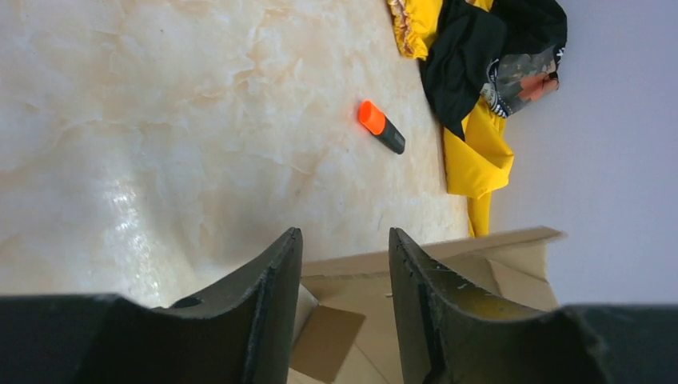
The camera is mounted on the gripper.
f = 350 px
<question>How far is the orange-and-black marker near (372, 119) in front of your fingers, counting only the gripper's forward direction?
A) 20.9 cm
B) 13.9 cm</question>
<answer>A</answer>
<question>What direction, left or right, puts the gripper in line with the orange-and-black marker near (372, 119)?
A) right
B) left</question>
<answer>A</answer>
